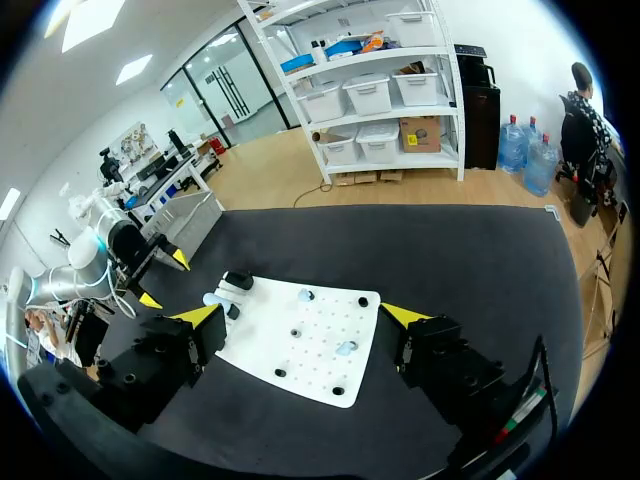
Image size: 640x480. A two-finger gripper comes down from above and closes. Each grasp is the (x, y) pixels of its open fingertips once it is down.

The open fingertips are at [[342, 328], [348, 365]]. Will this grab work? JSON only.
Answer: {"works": true}

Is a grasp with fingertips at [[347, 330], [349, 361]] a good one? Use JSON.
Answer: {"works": true}

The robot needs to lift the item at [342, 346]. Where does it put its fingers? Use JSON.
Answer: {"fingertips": [[344, 335], [347, 358]]}

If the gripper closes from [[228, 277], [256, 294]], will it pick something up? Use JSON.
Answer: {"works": true}

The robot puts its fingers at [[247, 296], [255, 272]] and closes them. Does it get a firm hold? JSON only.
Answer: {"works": true}

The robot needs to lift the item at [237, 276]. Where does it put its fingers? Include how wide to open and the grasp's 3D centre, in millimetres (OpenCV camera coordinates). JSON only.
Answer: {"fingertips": [[240, 301], [249, 269]], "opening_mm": 65, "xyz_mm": [-111, 90, 355]}

